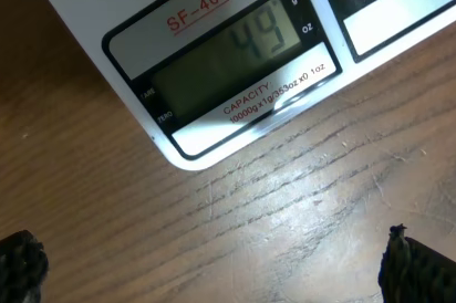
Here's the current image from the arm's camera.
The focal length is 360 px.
(1) Along the tool's pointing axis, how far past the tip is the display?
Solution: 5.5 centimetres.
(2) Straight-line distance, gripper fingertips to the white rounded-rectangular digital scale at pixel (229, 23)?
Solution: 7.5 centimetres.
(3) In order to align with the display, should the arm translate left or right?
Solution: Right.
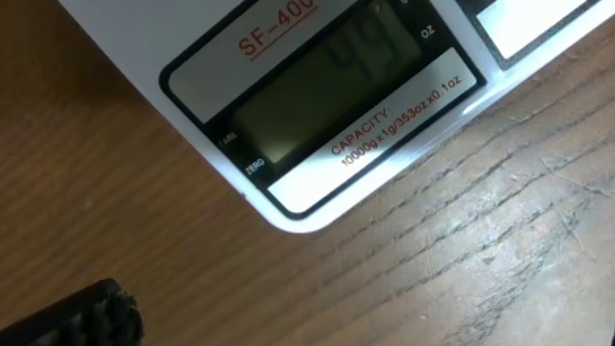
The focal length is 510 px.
(4) Along the tool's pointing axis, how far past the tip is the white rounded-rectangular digital scale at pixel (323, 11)?
Solution: 6.0 centimetres.
(5) Straight-line distance, gripper fingertips to the display at pixel (348, 71)?
Solution: 6.6 centimetres.
(6) In order to align with the white rounded-rectangular digital scale, should the arm translate left or right?
Solution: Left.
